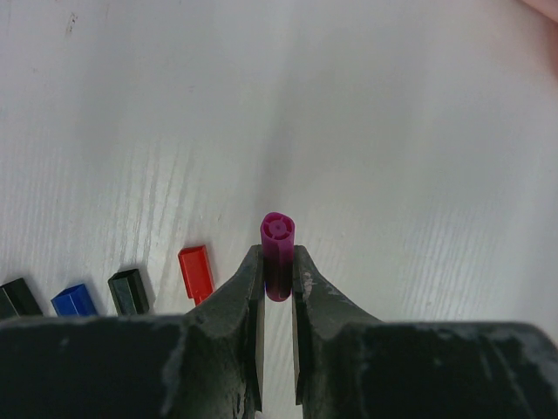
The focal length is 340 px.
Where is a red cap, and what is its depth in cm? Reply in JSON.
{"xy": [195, 273], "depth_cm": 17.0}
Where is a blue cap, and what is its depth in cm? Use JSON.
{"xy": [74, 300], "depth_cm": 16.3}
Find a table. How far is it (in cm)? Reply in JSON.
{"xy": [392, 131], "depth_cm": 18.0}
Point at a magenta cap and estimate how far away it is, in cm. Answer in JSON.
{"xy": [277, 234], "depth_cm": 11.7}
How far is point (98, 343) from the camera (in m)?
0.03
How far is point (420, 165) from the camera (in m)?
0.18
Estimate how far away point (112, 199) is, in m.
0.17
